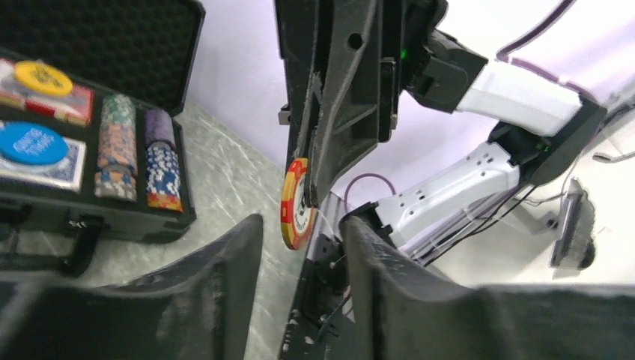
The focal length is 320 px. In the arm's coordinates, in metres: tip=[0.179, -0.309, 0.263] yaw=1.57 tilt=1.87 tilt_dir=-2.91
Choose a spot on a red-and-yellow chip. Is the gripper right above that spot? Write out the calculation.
Red-and-yellow chip: at (296, 214)
Where the gripper would land: (303, 220)
Error right in the picture ≈ -0.009 m
Error up in the picture ≈ -0.012 m
Picture right, in the arm's axes = (cos(yaw), sin(yaw)) = (cos(1.57), sin(1.57)) = (0.001, 1.000)
Picture up, in the arm's axes = (-sin(yaw), cos(yaw)) = (-1.000, 0.001)
Move = error right * picture right + error up * picture up = -0.009 * (0.001, 1.000) + (-0.012) * (-1.000, 0.001) = (0.012, -0.009) m
New position = tip + move = (0.179, -0.309) + (0.012, -0.009) = (0.191, -0.318) m
Length of the move = sqrt(0.012^2 + (-0.009)^2) = 0.015 m
Lined up (within 0.02 m)? 0.015 < 0.02, so yes
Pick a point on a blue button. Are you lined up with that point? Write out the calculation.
Blue button: at (34, 145)
Where the gripper would land: (303, 220)
Error right in the picture ≈ -0.187 m
Error up in the picture ≈ 0.145 m
Picture right, in the arm's axes = (cos(yaw), sin(yaw)) = (cos(1.57), sin(1.57)) = (0.001, 1.000)
Picture up, in the arm's axes = (-sin(yaw), cos(yaw)) = (-1.000, 0.001)
Move = error right * picture right + error up * picture up = -0.187 * (0.001, 1.000) + 0.145 * (-1.000, 0.001) = (-0.145, -0.187) m
New position = tip + move = (0.179, -0.309) + (-0.145, -0.187) = (0.034, -0.496) m
Length of the move = sqrt((-0.145)^2 + (-0.187)^2) = 0.237 m
Lined up (within 0.02 m)? 0.237 >= 0.02, so no
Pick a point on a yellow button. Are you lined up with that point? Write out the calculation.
Yellow button: at (38, 75)
Where the gripper would land: (303, 220)
Error right in the picture ≈ -0.252 m
Error up in the picture ≈ 0.236 m
Picture right, in the arm's axes = (cos(yaw), sin(yaw)) = (cos(1.57), sin(1.57)) = (0.001, 1.000)
Picture up, in the arm's axes = (-sin(yaw), cos(yaw)) = (-1.000, 0.001)
Move = error right * picture right + error up * picture up = -0.252 * (0.001, 1.000) + 0.236 * (-1.000, 0.001) = (-0.236, -0.252) m
New position = tip + move = (0.179, -0.309) + (-0.236, -0.252) = (-0.057, -0.561) m
Length of the move = sqrt((-0.236)^2 + (-0.252)^2) = 0.345 m
Lined up (within 0.02 m)? 0.345 >= 0.02, so no
